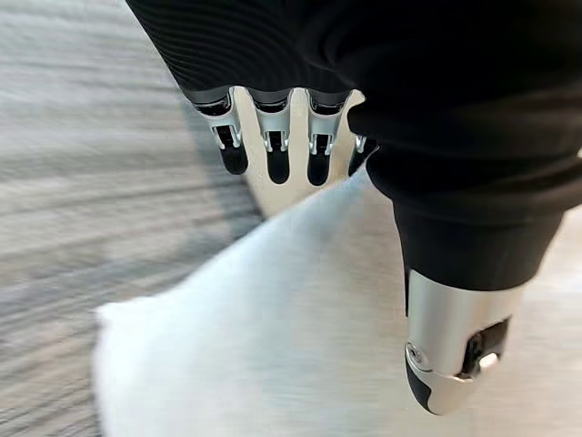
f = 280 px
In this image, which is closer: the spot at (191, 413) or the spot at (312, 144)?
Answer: The spot at (312, 144)
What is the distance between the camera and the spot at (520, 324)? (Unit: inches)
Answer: 6.0 inches
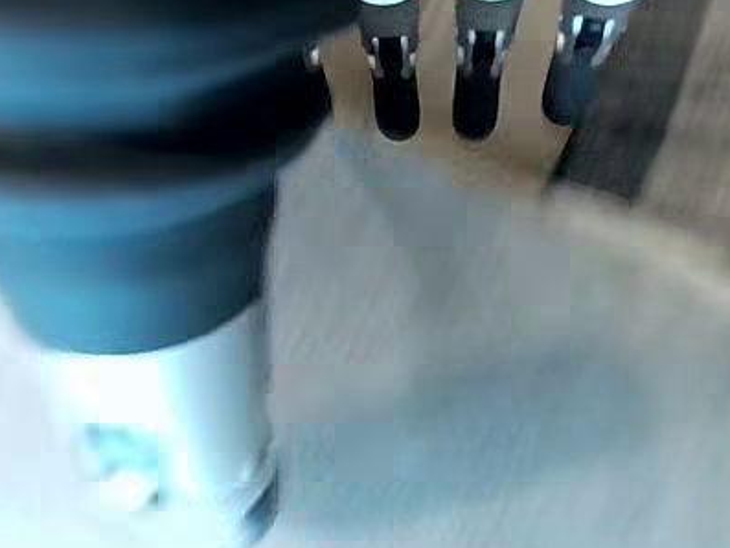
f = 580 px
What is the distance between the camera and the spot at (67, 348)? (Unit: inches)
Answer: 2.3 inches
